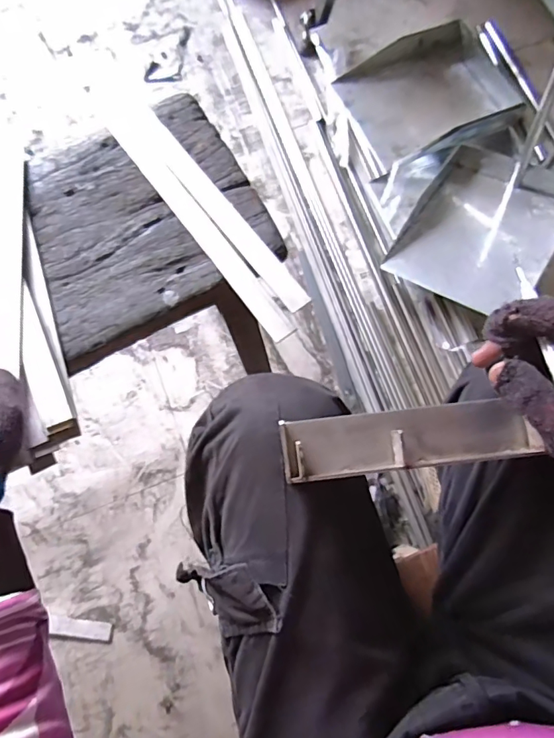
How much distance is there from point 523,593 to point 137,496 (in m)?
0.620

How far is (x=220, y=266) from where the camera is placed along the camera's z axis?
49.3cm

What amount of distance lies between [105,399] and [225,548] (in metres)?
0.574

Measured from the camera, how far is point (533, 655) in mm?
366

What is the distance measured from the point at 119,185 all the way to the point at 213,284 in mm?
162

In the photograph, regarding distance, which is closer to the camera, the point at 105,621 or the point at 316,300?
the point at 105,621

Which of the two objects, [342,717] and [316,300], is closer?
[342,717]

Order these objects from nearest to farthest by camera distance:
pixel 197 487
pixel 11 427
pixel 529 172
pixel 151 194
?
1. pixel 11 427
2. pixel 197 487
3. pixel 151 194
4. pixel 529 172

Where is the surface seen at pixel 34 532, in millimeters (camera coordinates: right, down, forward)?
(-407, 276, 802)

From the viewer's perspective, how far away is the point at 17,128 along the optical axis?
102.2 cm

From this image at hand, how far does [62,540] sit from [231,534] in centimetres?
56.2

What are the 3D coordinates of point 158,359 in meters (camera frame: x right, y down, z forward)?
(-0.220, -0.018, 0.884)

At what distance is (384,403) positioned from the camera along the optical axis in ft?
2.770

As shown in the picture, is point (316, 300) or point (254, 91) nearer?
point (316, 300)

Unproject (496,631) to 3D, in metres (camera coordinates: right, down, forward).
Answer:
(0.176, 0.210, 0.382)

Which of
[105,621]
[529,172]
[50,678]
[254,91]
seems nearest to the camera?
[50,678]

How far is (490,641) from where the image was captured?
38.3 centimetres

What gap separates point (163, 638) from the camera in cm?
75.6

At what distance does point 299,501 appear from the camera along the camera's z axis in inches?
13.86

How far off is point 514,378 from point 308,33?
3.407 ft

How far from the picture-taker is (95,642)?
0.753m

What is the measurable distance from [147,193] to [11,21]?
3.106ft

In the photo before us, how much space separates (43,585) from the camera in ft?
2.538
